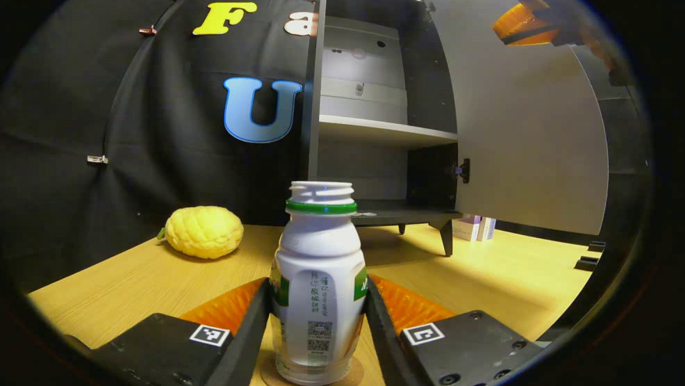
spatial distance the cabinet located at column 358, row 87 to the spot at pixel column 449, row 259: 675 mm
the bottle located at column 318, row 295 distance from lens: 99 mm
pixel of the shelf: column 383, row 131
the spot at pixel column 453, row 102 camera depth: 489 mm
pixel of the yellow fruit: column 204, row 231
